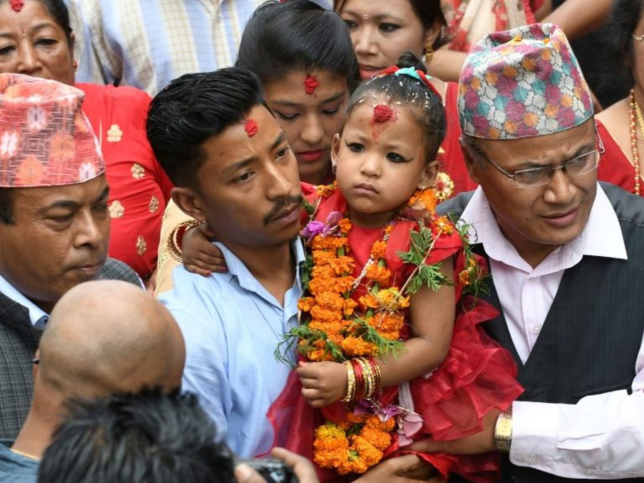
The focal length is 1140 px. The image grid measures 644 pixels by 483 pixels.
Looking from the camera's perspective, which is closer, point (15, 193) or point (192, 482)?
point (192, 482)

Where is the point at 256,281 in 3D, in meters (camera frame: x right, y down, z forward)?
(-0.18, 0.11, 3.18)

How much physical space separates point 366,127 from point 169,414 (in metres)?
1.47

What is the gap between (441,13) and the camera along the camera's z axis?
4.77 meters

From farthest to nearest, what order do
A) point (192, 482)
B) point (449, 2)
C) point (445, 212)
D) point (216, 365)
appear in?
1. point (449, 2)
2. point (445, 212)
3. point (216, 365)
4. point (192, 482)

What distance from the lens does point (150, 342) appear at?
227 cm

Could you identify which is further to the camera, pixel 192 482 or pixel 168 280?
pixel 168 280

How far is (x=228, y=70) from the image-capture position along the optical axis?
3.20 m

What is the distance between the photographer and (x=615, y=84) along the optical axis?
19.5 feet

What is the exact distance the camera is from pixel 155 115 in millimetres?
3173

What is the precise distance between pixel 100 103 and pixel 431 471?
2.09 m

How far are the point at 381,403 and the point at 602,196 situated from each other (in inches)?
36.7

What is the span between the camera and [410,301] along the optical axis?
124 inches

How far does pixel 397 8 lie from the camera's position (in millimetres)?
4637

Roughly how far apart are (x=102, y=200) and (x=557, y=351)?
1346mm

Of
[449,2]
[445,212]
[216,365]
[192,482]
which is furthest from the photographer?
[449,2]

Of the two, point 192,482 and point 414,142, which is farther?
point 414,142

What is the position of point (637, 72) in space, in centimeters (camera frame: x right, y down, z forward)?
(128, -69, 459)

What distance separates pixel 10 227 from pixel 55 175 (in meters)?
0.19

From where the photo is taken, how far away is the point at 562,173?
127 inches

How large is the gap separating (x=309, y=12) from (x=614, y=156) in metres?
1.36

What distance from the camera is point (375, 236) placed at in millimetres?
3252

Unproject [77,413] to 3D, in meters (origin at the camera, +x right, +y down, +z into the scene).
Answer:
(-0.44, 0.31, 2.05)
